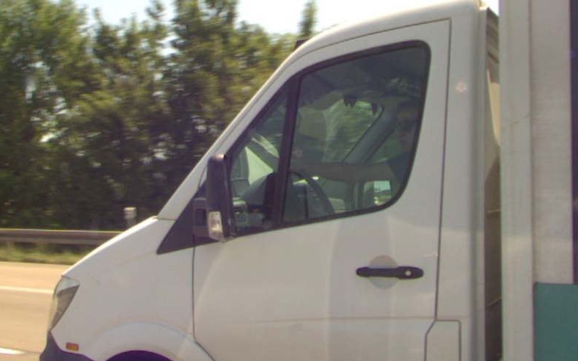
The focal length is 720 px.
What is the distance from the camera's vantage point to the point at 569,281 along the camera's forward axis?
2536 millimetres

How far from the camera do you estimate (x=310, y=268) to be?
298 cm

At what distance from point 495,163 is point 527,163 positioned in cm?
11

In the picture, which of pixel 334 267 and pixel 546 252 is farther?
pixel 334 267

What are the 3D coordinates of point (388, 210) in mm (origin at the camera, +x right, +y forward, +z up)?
(353, 2693, -107)

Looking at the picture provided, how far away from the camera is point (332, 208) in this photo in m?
2.99

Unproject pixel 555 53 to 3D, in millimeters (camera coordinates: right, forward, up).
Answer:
(1085, 3166, 500)

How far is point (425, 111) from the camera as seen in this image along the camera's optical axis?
284 cm

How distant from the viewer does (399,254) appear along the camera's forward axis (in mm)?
2807

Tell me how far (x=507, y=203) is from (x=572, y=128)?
473 millimetres

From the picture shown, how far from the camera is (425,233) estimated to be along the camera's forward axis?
8.07 feet

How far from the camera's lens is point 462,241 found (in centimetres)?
275

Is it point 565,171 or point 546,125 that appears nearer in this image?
point 546,125

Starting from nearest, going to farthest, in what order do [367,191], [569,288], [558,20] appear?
[569,288], [558,20], [367,191]

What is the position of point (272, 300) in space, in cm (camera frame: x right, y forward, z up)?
(-8, 303, -49)

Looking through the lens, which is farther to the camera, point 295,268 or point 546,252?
point 295,268

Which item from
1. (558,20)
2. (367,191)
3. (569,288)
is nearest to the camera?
(569,288)

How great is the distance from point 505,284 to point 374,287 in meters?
0.48

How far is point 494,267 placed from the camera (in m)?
2.67

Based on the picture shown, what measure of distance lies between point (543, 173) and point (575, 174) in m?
0.11

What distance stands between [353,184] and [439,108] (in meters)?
0.43

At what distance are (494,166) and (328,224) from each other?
2.22ft

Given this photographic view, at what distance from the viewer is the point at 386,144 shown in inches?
114
